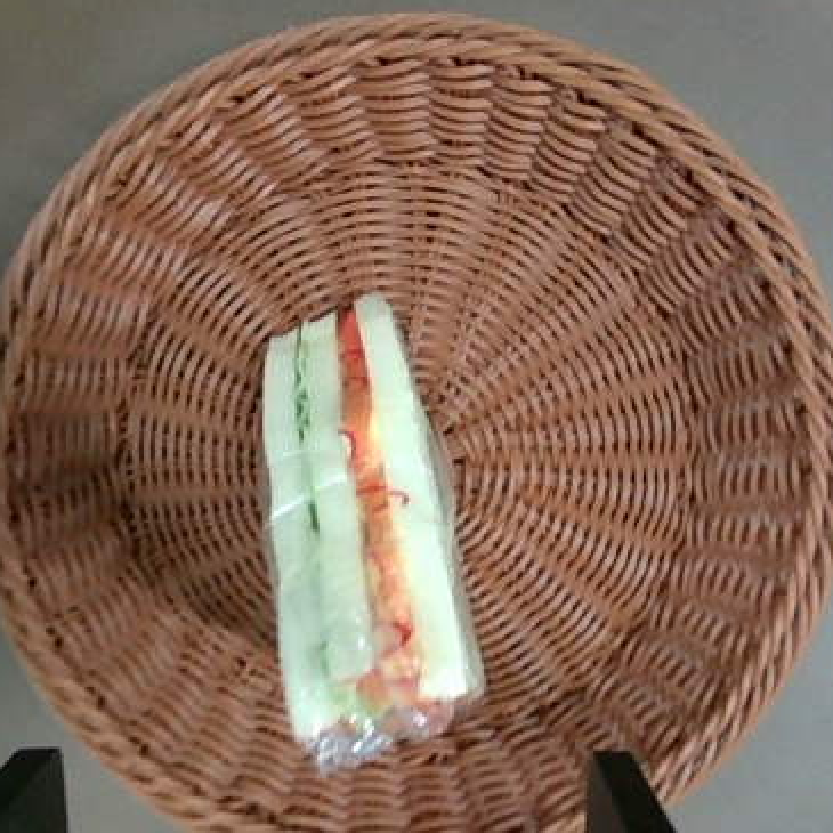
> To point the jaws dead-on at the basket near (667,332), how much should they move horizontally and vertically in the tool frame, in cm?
Right by 11.3cm / up by 7.8cm.
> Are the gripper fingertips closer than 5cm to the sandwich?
No.
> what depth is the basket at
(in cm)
32.7cm.
